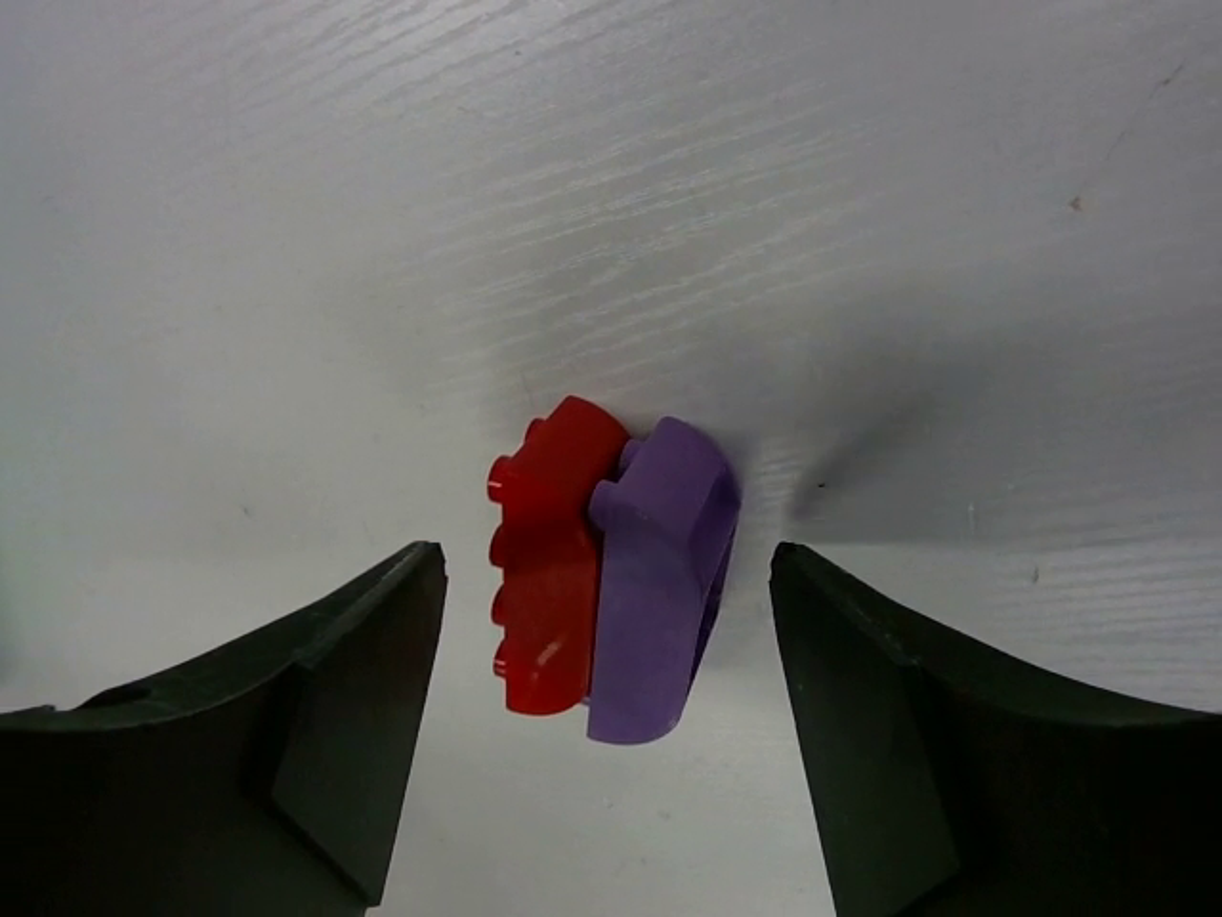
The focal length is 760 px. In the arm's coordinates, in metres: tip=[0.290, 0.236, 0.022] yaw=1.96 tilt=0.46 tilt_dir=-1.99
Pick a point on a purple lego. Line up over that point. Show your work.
Purple lego: at (669, 516)
Where the gripper would land: (604, 560)
Gap right in the image ~ 0.014 m
Gap up in the image ~ 0.017 m
Image right, in the arm's axes = (cos(yaw), sin(yaw)) = (cos(1.96), sin(1.96)) = (-0.379, 0.925)
Image up, in the arm's axes = (-sin(yaw), cos(yaw)) = (-0.925, -0.379)
Move = gap right * image right + gap up * image up = 0.014 * (-0.379, 0.925) + 0.017 * (-0.925, -0.379) = (-0.021, 0.007) m
Target = tip + move = (0.290, 0.236) + (-0.021, 0.007) = (0.269, 0.243) m
Length of the move = sqrt((-0.021)**2 + 0.007**2) = 0.022 m
Lined up before the move (within 0.02 m)? 0.022 >= 0.02, so no
